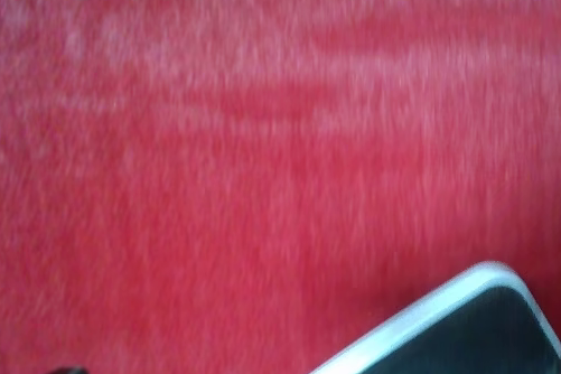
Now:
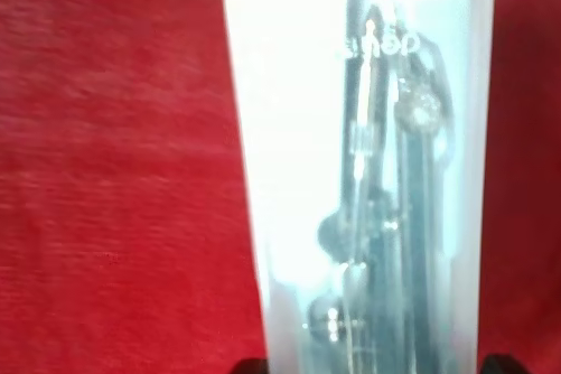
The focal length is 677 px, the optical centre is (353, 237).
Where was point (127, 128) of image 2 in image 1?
out of view
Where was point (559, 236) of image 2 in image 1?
out of view
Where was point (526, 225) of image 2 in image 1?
out of view
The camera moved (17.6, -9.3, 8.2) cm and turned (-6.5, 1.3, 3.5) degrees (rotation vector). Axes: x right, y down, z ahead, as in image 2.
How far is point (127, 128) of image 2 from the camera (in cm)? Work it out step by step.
Same point in image 1: out of view, so can't triangulate
Depth by eye ≈ 20.3 cm
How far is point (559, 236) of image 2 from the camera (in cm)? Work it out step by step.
Same point in image 1: out of view, so can't triangulate
Depth by eye ≈ 23.5 cm
